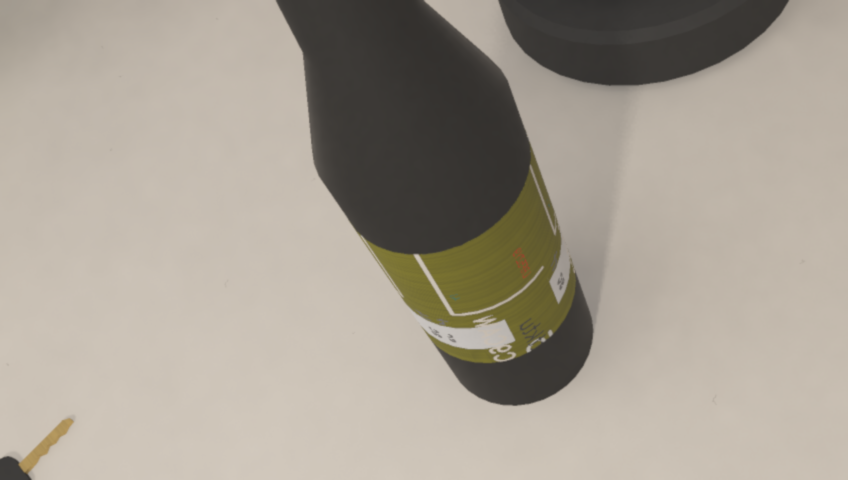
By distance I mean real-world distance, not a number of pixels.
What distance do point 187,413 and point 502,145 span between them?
221mm

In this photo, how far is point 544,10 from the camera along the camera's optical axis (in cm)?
42.1

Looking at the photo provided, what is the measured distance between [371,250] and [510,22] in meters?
0.197

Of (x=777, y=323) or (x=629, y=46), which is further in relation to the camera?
(x=629, y=46)

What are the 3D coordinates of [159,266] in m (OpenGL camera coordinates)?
(-0.128, -0.013, -0.459)

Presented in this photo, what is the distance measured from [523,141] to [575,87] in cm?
17.7

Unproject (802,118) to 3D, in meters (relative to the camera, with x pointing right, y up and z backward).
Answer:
(0.156, 0.050, -0.392)

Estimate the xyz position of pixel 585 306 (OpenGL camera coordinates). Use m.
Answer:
(0.061, -0.025, -0.357)

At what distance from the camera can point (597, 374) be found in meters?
0.361

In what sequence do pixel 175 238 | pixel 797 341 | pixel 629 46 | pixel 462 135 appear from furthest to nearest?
pixel 175 238
pixel 629 46
pixel 797 341
pixel 462 135

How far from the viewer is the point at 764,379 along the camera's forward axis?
34.0cm

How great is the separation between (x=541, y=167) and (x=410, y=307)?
128 mm

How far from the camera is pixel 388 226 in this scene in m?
0.262

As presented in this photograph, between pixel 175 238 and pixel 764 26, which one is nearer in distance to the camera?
pixel 764 26

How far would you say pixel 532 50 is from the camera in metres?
0.442

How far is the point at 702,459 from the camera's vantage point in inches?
13.08

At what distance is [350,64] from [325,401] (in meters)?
0.198

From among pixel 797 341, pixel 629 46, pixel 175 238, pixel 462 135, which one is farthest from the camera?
pixel 175 238

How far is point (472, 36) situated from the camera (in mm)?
476

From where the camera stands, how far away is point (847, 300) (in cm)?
34.6

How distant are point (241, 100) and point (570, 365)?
24.4 cm

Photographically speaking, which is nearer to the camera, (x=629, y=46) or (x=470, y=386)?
(x=470, y=386)

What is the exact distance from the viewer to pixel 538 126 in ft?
1.419
